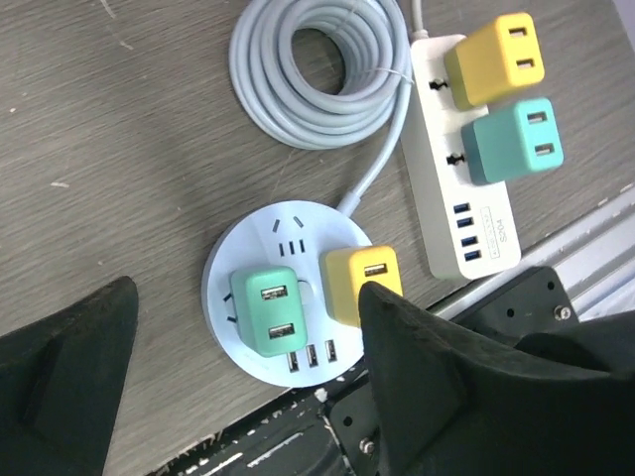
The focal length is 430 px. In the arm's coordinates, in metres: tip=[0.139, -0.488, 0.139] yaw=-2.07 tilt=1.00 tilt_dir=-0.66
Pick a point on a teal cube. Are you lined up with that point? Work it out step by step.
Teal cube: at (513, 139)
Where the gripper would land if lowered straight down: (208, 290)
Offset right in the image: about 0.161 m
Offset up in the image: about 0.084 m
Image right, in the arm's axes = (cos(yaw), sin(yaw)) = (cos(-2.07), sin(-2.07)) = (-0.479, -0.878)
Image up, in the arm's axes = (-sin(yaw), cos(yaw)) = (0.878, -0.479)
Move = offset right * image right + offset up * image up = 0.161 * (-0.479, -0.878) + 0.084 * (0.878, -0.479) = (-0.003, -0.182) m
New position = tip + move = (0.139, -0.488) + (-0.003, -0.182) = (0.136, -0.670) m
Length of the move = sqrt((-0.003)^2 + (-0.182)^2) = 0.182 m
Lined up (within 0.02 m)? 0.182 >= 0.02, so no
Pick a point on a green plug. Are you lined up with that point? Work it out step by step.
Green plug: at (268, 309)
Where the gripper would land if lowered straight down: (208, 290)
Offset right in the image: about 0.020 m
Offset up in the image: about -0.008 m
Image right, in the arm's axes = (cos(yaw), sin(yaw)) = (cos(-2.07), sin(-2.07)) = (-0.479, -0.878)
Image up, in the arm's axes = (-sin(yaw), cos(yaw)) = (0.878, -0.479)
Move = offset right * image right + offset up * image up = 0.020 * (-0.479, -0.878) + (-0.008) * (0.878, -0.479) = (-0.017, -0.014) m
New position = tip + move = (0.139, -0.488) + (-0.017, -0.014) = (0.122, -0.502) m
Length of the move = sqrt((-0.017)^2 + (-0.014)^2) = 0.022 m
Lined up (within 0.02 m)? 0.022 >= 0.02, so no
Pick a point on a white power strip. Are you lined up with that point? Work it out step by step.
White power strip: at (468, 217)
Where the gripper would land if lowered straight down: (208, 290)
Offset right in the image: about 0.164 m
Offset up in the image: about 0.047 m
Image right, in the arm's axes = (cos(yaw), sin(yaw)) = (cos(-2.07), sin(-2.07)) = (-0.479, -0.878)
Image up, in the arm's axes = (-sin(yaw), cos(yaw)) = (0.878, -0.479)
Move = offset right * image right + offset up * image up = 0.164 * (-0.479, -0.878) + 0.047 * (0.878, -0.479) = (-0.037, -0.167) m
New position = tip + move = (0.139, -0.488) + (-0.037, -0.167) = (0.102, -0.655) m
Length of the move = sqrt((-0.037)^2 + (-0.167)^2) = 0.171 m
Lined up (within 0.02 m)? 0.171 >= 0.02, so no
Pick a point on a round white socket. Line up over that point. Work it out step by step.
Round white socket: at (286, 223)
Where the gripper would land if lowered straight down: (208, 290)
Offset right in the image: about 0.044 m
Offset up in the image: about 0.039 m
Image right, in the arm's axes = (cos(yaw), sin(yaw)) = (cos(-2.07), sin(-2.07)) = (-0.479, -0.878)
Image up, in the arm's axes = (-sin(yaw), cos(yaw)) = (0.878, -0.479)
Move = offset right * image right + offset up * image up = 0.044 * (-0.479, -0.878) + 0.039 * (0.878, -0.479) = (0.013, -0.057) m
New position = tip + move = (0.139, -0.488) + (0.013, -0.057) = (0.152, -0.545) m
Length of the move = sqrt(0.013^2 + (-0.057)^2) = 0.058 m
Lined up before the move (within 0.02 m)? 0.058 >= 0.02, so no
